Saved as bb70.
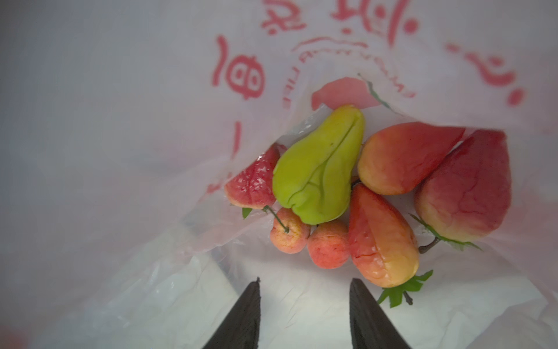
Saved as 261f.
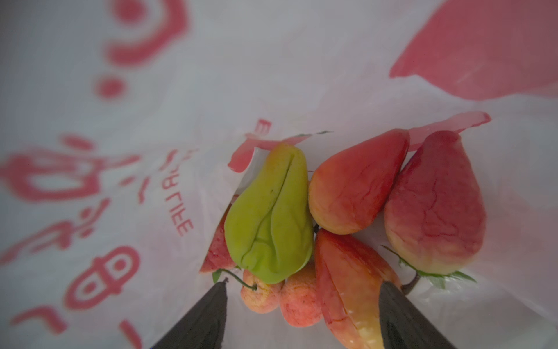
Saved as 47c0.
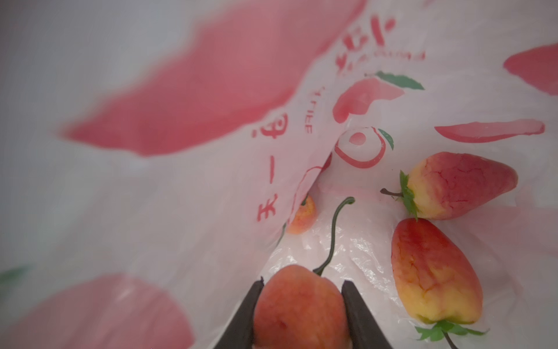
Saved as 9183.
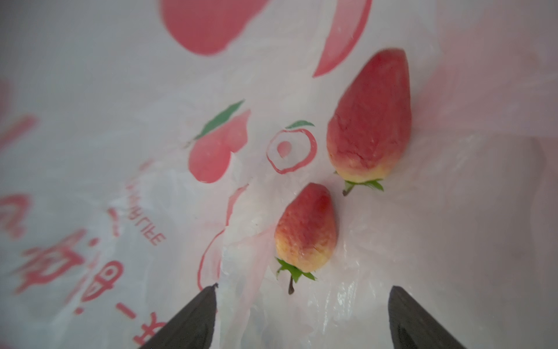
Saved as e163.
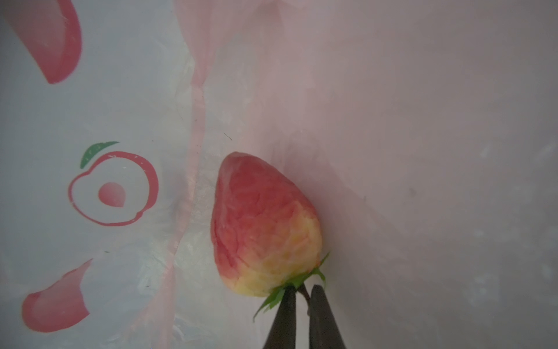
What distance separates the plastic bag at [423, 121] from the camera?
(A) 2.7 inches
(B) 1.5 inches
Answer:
A
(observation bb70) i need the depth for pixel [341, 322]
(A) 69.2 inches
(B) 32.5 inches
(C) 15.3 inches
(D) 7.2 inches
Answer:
D
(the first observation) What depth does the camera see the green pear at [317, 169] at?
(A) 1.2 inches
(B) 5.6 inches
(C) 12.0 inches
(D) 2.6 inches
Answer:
B
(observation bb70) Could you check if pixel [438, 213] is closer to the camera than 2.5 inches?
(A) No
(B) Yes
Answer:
A
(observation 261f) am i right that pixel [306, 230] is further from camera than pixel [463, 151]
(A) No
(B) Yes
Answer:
B
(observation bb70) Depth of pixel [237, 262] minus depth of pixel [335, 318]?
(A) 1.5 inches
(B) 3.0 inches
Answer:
A
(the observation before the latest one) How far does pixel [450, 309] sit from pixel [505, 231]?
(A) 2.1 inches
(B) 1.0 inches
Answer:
A
